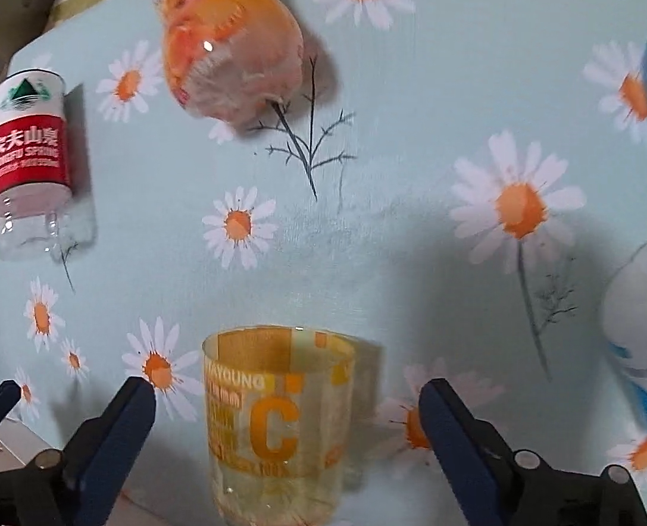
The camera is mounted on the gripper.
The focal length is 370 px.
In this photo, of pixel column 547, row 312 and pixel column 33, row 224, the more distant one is pixel column 33, row 224.
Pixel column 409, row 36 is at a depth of 5.7 in.
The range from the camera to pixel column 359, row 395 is 6.4 in.
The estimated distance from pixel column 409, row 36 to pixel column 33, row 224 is 9.1 in.
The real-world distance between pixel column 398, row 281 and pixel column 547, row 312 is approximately 2.7 in.
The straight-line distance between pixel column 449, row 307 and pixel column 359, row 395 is 2.3 in.
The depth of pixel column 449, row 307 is 5.9 in.
